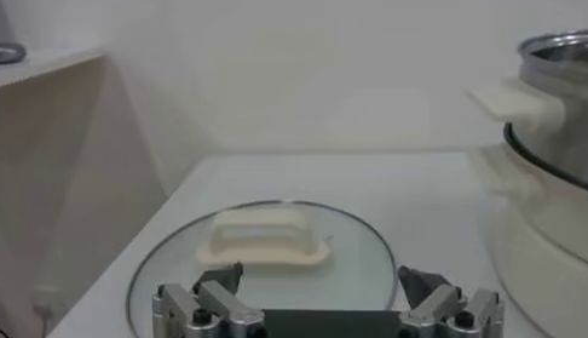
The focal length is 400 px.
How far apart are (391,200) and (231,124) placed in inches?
13.08

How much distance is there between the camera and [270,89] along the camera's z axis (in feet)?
2.265

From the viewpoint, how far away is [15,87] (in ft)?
2.519

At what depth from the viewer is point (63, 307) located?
1001 mm

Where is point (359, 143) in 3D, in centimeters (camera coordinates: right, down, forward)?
(11.7, -4.4, 69.9)

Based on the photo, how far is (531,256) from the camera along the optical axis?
0.311m

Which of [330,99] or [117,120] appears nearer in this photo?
[330,99]

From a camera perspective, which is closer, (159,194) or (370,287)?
(370,287)

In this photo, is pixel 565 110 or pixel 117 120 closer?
pixel 565 110

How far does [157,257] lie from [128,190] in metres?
0.406

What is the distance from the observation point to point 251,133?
2.390ft

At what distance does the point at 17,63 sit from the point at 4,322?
2.723 ft

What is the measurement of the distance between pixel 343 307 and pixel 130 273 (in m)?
0.241

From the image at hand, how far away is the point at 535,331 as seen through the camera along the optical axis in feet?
1.050

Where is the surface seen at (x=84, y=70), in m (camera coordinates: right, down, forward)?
(-0.381, -0.178, 0.734)

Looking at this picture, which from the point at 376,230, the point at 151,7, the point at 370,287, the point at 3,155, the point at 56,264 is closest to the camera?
the point at 370,287

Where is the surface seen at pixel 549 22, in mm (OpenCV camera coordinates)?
(380, -217, 577)

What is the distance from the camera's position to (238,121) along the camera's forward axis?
0.723 m

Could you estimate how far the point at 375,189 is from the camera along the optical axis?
57.0 centimetres

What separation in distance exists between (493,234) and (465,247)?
44 millimetres

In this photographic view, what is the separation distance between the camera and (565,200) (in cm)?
26.2

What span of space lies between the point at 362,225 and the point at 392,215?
0.051m

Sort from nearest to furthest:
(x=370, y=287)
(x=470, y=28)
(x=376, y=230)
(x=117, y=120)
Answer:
(x=370, y=287) → (x=376, y=230) → (x=470, y=28) → (x=117, y=120)
